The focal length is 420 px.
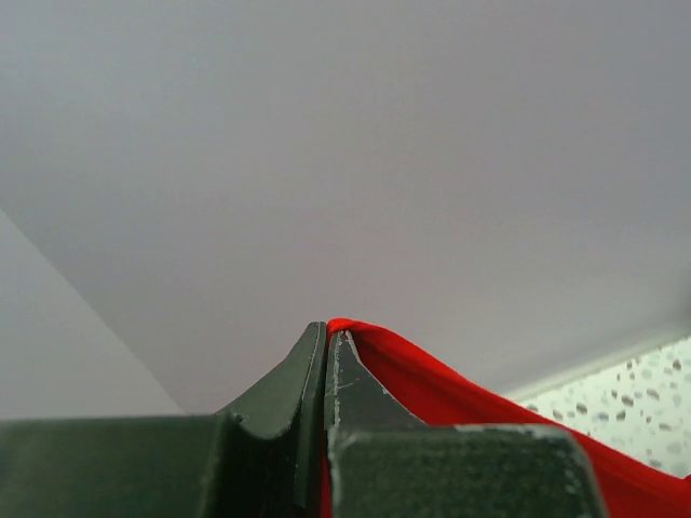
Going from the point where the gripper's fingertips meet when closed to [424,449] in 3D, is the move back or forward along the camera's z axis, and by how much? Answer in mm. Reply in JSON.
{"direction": "back", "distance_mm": 116}

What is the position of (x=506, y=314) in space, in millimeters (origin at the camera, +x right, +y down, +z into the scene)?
(253, 86, 689)

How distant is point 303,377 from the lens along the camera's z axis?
0.10 metres

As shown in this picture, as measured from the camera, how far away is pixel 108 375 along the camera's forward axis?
1.848 ft

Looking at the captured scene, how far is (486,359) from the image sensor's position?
0.73 meters

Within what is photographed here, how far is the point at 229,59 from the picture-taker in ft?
1.50

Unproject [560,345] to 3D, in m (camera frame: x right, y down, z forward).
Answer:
(0.371, 0.148, 0.743)

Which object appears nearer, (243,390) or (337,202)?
(337,202)

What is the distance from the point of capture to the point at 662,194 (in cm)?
61.4

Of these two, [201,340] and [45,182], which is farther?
[201,340]

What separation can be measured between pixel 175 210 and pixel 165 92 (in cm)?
14.2

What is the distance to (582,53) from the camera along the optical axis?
1.646 ft

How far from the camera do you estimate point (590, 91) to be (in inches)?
20.67

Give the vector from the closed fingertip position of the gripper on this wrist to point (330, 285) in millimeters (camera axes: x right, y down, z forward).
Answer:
(-23, 9, 466)

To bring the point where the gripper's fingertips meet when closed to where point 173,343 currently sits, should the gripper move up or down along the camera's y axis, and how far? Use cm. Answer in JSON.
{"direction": "down", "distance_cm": 9.8}

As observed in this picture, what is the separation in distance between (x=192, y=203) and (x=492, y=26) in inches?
16.30

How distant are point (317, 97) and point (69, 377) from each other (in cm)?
44.5

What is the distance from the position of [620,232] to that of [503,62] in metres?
0.33

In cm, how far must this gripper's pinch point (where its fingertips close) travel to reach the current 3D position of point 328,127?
40.4

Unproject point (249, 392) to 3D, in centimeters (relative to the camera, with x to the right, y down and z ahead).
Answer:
(-2.1, 2.7, 8.6)

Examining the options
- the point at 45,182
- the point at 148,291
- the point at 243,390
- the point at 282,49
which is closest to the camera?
the point at 282,49

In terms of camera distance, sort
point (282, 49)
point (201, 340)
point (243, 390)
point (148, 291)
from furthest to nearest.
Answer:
point (243, 390)
point (201, 340)
point (148, 291)
point (282, 49)

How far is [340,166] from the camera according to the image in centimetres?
53.1

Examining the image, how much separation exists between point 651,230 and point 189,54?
2.263 feet

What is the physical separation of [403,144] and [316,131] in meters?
0.11

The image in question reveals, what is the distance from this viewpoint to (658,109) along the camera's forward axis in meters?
0.55

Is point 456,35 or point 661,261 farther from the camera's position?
point 661,261
